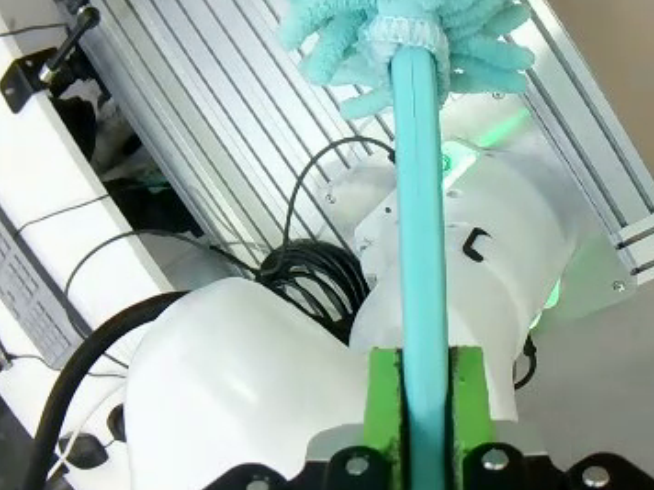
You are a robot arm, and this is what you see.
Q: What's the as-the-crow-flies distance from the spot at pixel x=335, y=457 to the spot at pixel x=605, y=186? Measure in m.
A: Approx. 0.497 m
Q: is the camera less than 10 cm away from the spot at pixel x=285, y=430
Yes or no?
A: No
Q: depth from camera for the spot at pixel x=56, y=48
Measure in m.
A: Approx. 0.703 m
